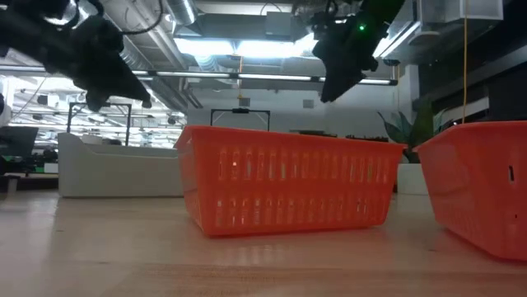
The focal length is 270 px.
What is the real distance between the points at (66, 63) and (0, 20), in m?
0.088
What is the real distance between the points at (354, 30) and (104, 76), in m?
0.388
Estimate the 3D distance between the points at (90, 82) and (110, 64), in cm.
4.6
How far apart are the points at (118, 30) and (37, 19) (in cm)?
10.2
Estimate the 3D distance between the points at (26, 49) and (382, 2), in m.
0.513
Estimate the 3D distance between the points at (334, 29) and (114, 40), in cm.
36.4
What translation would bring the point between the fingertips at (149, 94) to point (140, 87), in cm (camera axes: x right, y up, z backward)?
-0.9, 0.9, 1.3
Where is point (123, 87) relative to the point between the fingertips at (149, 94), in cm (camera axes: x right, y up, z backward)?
-2.8, 0.4, 2.8
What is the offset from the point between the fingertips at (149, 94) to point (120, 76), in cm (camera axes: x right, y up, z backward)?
-3.3, 2.3, 2.6
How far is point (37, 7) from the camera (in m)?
0.379
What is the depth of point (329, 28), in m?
0.441
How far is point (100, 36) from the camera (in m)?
0.411
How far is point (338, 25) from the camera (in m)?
0.444
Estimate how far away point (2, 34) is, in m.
0.364
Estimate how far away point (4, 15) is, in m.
0.361
